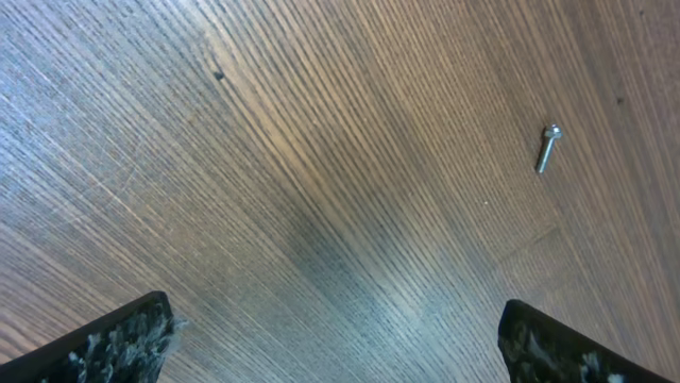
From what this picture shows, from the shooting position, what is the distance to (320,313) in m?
0.166

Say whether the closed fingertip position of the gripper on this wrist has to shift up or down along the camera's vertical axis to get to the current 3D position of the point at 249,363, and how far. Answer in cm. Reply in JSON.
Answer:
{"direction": "down", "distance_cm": 4.9}

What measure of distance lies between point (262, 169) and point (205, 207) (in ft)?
0.092

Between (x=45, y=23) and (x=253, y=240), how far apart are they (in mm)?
103

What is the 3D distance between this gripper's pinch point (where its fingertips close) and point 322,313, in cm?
7.6

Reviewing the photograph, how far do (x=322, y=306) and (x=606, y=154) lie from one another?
165 millimetres

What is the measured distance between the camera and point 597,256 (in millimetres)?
196

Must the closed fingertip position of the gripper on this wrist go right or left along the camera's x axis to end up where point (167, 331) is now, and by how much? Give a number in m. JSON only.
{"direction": "left", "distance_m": 0.047}

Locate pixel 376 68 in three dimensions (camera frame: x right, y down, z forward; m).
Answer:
(0.014, -0.050, 0.139)

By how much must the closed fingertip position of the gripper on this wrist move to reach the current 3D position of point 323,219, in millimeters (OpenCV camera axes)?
(-7, -22, 57)

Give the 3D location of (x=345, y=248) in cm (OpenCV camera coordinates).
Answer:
(0.2, 2.6, 15.9)

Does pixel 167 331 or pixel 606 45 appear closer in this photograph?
pixel 167 331

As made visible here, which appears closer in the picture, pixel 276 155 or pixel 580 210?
pixel 276 155

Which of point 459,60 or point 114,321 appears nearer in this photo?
point 114,321

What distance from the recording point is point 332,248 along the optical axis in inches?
6.20

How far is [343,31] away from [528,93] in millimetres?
90

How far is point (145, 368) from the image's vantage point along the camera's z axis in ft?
0.274

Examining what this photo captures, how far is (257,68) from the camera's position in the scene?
0.426 ft

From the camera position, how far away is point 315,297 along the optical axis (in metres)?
0.163

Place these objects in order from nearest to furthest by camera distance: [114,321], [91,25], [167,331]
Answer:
1. [114,321]
2. [167,331]
3. [91,25]

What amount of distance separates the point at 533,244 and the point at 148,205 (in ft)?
0.612

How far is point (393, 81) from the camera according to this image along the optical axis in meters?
0.142

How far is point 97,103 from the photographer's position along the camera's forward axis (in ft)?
0.398

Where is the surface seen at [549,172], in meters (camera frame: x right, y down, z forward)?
(0.105, -0.010, 0.172)

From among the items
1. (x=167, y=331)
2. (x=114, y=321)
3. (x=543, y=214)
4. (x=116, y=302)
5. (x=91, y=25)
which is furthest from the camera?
(x=543, y=214)

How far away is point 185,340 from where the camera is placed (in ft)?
0.508

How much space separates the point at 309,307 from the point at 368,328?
0.034 m
